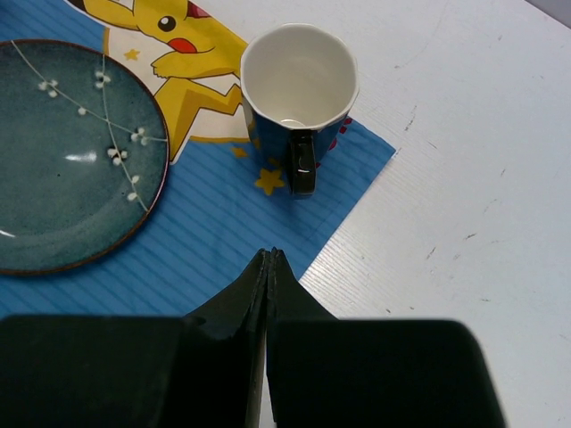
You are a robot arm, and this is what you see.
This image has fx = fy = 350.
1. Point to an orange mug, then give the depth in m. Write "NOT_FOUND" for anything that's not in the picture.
NOT_FOUND
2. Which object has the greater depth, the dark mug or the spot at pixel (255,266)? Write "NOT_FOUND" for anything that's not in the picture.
The dark mug
